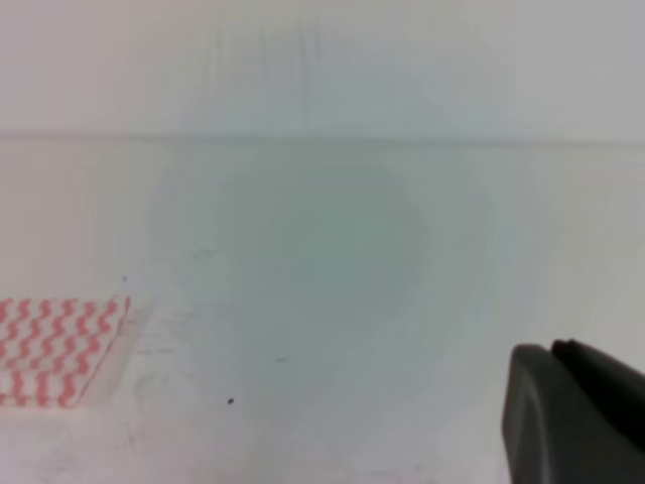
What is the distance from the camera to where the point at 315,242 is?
1.707 ft

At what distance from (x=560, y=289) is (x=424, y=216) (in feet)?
0.48

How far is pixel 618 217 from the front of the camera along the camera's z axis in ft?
1.81

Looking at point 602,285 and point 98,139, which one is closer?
point 602,285

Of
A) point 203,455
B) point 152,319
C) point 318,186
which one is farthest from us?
point 318,186

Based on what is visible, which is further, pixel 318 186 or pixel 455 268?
pixel 318 186

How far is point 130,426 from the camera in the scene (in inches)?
13.46

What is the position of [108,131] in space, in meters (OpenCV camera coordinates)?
(-0.245, -0.156, 0.747)

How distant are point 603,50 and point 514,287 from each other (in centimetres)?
36.0

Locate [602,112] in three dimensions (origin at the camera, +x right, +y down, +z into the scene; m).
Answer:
(0.327, -0.166, 0.694)

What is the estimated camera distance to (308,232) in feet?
1.75

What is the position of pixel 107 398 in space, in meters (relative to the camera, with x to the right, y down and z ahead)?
(-0.119, 0.081, 0.360)

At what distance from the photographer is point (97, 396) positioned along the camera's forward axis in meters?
0.36

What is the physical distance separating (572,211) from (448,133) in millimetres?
205

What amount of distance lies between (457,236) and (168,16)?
402 mm

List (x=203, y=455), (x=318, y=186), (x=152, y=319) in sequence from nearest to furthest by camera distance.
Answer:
(x=203, y=455), (x=152, y=319), (x=318, y=186)

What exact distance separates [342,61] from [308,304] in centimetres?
36.3

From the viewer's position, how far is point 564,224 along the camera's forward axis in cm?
54.3

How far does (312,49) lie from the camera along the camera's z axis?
691 millimetres

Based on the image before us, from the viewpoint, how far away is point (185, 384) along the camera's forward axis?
0.37m

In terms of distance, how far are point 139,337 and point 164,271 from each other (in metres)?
0.08

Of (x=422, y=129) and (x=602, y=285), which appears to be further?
(x=422, y=129)

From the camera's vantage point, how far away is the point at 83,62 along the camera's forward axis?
27.70 inches
